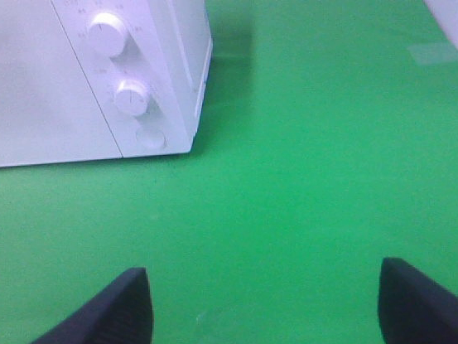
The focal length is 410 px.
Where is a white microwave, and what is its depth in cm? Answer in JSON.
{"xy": [98, 79], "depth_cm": 46.4}
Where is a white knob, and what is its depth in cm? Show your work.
Pixel: (108, 31)
Edges: (98, 52), (116, 16)
Apparent size = √((116 - 98)² + (52 - 16)²) = 40 px
Actual size ≈ 3.9 cm
Depth = focal length × actual size / apparent size = 410 × 3.9 / 40 = 40.0 cm
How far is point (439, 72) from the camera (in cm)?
63.7
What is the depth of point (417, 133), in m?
0.546
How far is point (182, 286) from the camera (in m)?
0.414
